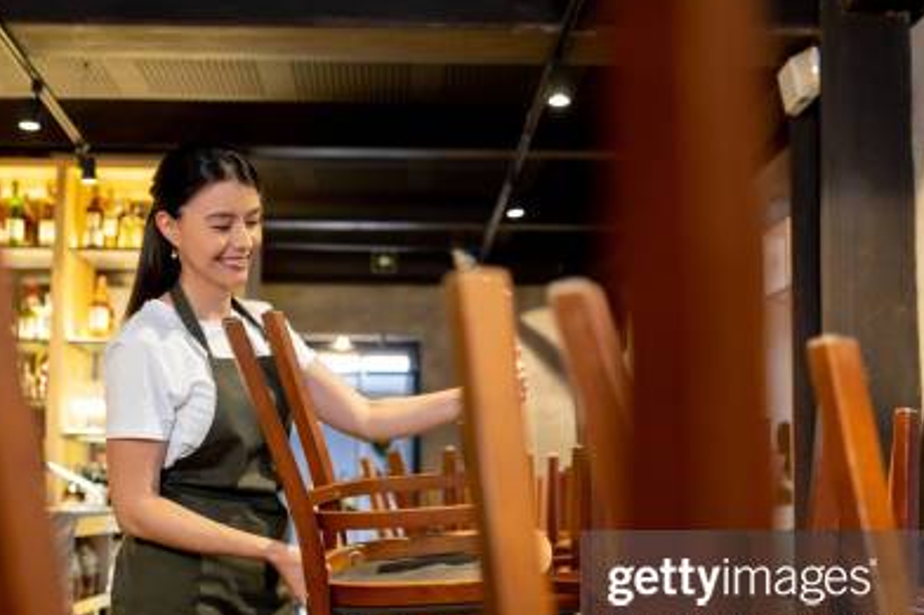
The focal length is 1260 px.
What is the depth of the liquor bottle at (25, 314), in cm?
695.7
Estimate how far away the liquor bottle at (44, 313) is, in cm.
698.8
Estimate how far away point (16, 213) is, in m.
6.957
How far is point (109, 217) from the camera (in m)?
7.047
